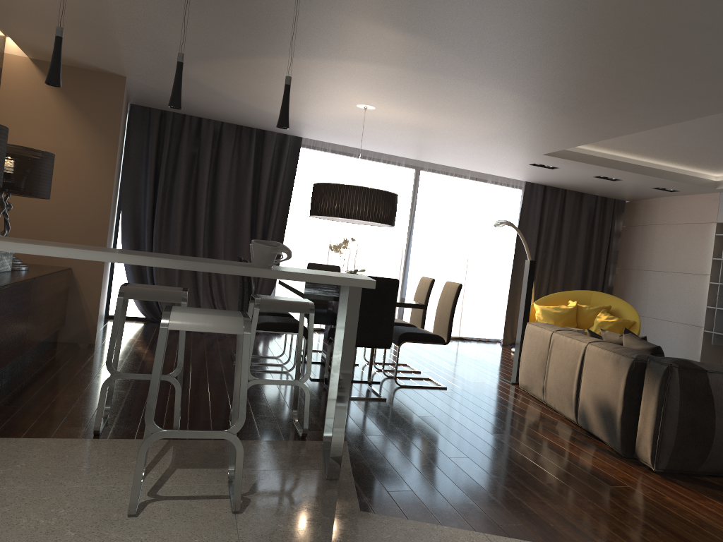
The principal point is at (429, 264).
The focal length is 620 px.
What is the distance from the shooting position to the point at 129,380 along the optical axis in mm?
4550

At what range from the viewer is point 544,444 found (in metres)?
4.15

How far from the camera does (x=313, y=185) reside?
567cm

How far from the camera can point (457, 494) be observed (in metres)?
3.07

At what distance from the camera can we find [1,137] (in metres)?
3.62

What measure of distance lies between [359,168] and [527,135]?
3124 millimetres

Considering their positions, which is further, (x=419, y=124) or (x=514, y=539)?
(x=419, y=124)

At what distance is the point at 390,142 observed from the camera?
7.44 m

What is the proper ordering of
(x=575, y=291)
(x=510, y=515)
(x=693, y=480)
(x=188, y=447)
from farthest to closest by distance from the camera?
(x=575, y=291) → (x=693, y=480) → (x=188, y=447) → (x=510, y=515)

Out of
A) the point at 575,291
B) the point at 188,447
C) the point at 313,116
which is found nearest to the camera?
the point at 188,447

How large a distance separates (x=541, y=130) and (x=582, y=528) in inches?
156

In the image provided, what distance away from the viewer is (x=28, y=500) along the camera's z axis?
8.01 feet

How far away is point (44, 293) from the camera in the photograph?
4.72m

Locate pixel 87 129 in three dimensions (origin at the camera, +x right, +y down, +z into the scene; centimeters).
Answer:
(-313, -124, 567)

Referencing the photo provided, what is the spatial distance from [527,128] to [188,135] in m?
4.14

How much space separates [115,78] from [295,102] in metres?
1.63

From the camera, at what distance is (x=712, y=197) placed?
8.33 m

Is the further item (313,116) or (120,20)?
(313,116)

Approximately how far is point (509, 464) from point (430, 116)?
11.3ft

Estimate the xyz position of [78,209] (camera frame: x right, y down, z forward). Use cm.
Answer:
(-321, -50, 568)

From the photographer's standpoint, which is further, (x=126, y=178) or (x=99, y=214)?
(x=126, y=178)

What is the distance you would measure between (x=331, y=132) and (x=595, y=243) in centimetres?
488

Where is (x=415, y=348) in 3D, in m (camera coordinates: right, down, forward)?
(-0.19, 1.08, 8.03)
